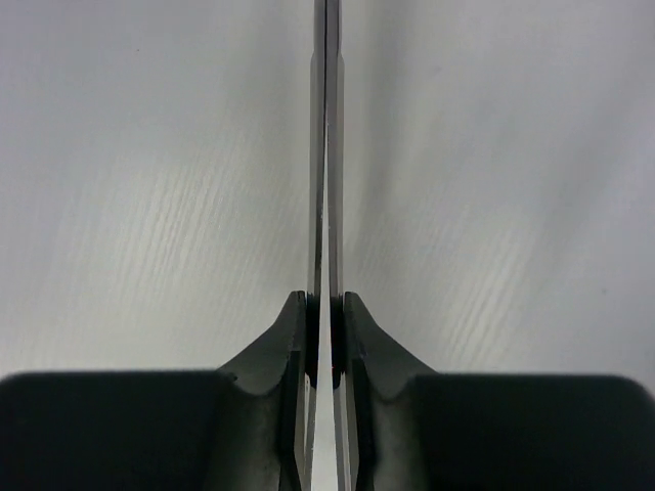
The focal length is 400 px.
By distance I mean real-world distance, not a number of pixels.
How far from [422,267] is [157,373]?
0.533ft

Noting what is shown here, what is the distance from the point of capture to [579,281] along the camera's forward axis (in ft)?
0.615

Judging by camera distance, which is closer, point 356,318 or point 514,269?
point 356,318

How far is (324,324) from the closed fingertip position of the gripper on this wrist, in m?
0.044

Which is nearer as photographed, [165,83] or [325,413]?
[165,83]

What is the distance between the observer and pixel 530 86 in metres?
0.168

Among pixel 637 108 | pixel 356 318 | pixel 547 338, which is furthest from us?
pixel 547 338

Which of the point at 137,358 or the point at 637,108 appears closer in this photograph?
the point at 637,108

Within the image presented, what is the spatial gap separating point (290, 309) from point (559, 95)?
0.476ft

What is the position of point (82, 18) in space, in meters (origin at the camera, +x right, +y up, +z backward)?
(-0.104, 0.096, -0.165)

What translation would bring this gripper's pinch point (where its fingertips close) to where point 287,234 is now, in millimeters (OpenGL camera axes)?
(-19, 26, -35)

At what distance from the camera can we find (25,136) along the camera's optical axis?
0.576 feet

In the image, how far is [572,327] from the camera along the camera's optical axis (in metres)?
0.193

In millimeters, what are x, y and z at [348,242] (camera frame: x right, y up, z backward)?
(8, 3, -184)

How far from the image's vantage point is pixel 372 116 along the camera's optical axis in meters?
0.172

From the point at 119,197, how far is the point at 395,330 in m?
0.143

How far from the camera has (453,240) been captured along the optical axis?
0.604 feet

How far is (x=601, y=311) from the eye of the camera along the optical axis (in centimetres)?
19.1

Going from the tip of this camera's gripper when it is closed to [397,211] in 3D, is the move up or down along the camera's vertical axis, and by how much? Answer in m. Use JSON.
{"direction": "up", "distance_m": 0.037}

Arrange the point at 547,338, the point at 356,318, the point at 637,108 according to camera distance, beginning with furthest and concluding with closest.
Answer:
1. the point at 547,338
2. the point at 637,108
3. the point at 356,318

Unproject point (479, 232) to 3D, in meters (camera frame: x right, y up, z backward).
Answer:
(0.068, 0.008, -0.183)

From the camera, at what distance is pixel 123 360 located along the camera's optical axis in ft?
0.655

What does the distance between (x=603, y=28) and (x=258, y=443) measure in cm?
20.1

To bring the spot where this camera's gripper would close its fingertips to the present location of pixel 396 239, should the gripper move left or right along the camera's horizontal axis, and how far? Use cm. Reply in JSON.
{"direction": "right", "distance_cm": 3.2}

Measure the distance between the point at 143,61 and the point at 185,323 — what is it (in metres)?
0.119

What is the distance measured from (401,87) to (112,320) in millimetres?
174

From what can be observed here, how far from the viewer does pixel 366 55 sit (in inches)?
6.56
